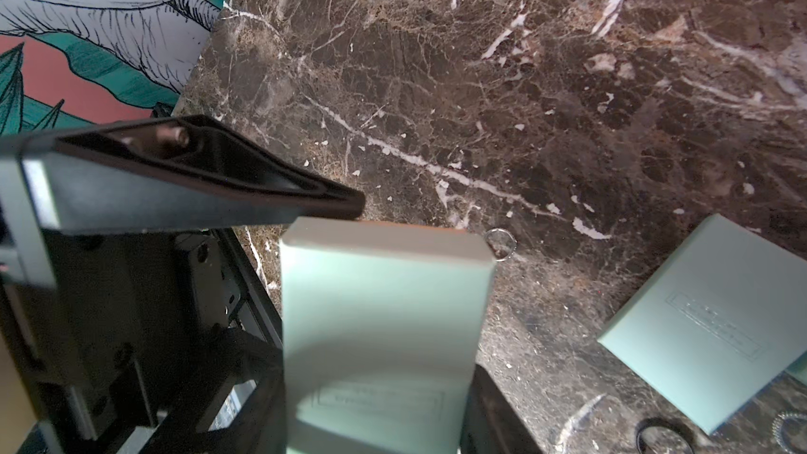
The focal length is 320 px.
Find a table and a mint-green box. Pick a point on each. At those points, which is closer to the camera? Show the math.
Table: at (559, 80), depth ≈ 22.3 cm
Mint-green box: at (386, 328), depth ≈ 8.0 cm
Depths: 8.0 < 22.3
Answer: mint-green box
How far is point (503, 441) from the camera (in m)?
0.069
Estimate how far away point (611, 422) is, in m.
0.185
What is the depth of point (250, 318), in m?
0.369
